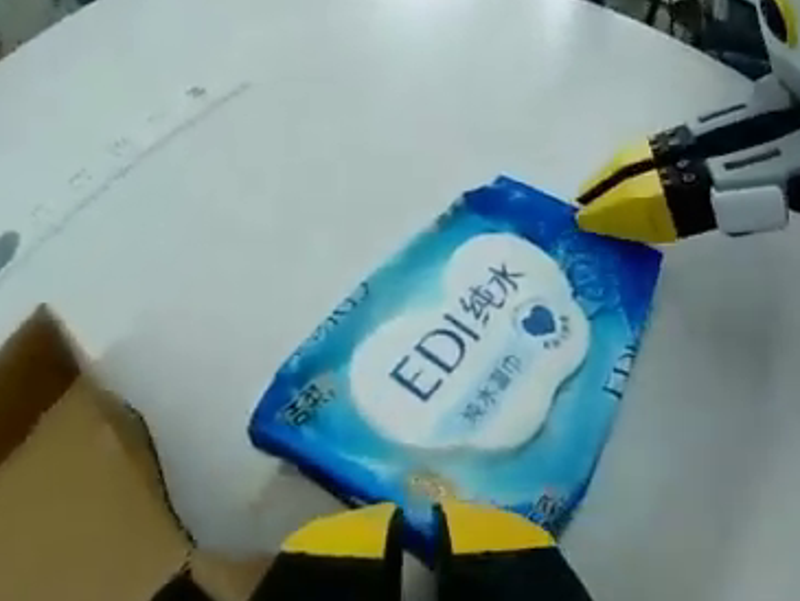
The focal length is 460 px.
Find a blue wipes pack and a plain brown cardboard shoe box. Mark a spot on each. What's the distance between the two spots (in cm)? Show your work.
Blue wipes pack: at (463, 378), depth ~ 17.0 cm
Plain brown cardboard shoe box: at (75, 575), depth ~ 12.3 cm
Gap in the image plane ~ 17.6 cm
Depth gap = 17.0 - 12.3 = 4.7 cm
Total distance = sqrt(gap in the image plane**2 + depth gap**2) = sqrt(17.6**2 + 4.7**2) = 18.2 cm
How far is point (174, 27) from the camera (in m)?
0.433
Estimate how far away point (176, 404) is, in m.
0.195
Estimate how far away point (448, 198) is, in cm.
27.4
